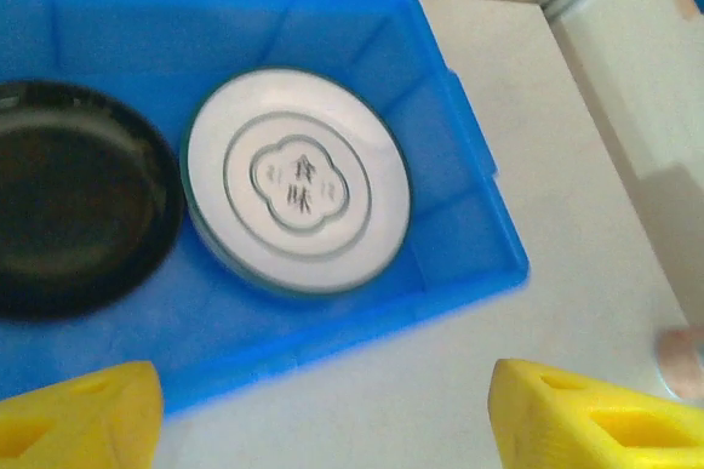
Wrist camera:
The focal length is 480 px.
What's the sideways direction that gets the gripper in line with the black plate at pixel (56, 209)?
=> left
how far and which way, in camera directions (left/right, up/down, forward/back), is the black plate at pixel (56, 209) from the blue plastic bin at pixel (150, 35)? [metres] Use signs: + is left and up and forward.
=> 0.044, -0.114, -0.034
